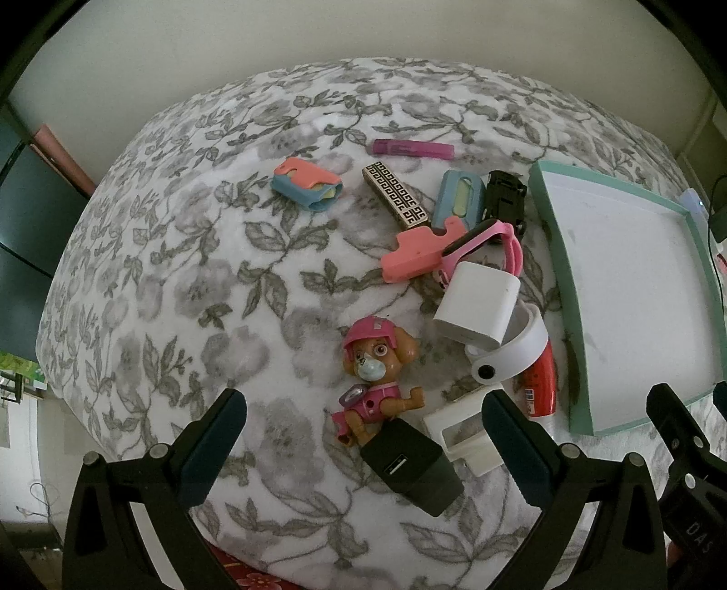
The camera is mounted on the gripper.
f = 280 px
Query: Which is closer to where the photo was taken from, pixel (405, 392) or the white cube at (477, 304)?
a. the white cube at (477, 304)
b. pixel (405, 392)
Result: a
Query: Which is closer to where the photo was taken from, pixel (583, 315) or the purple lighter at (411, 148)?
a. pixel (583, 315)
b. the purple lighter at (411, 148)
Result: a
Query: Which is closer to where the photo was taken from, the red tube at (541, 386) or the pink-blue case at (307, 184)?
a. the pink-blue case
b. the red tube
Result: b
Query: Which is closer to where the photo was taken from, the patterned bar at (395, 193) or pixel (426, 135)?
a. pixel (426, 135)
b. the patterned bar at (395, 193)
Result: b
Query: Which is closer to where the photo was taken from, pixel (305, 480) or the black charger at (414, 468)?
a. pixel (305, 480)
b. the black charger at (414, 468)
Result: b
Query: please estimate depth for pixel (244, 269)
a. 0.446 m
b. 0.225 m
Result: b
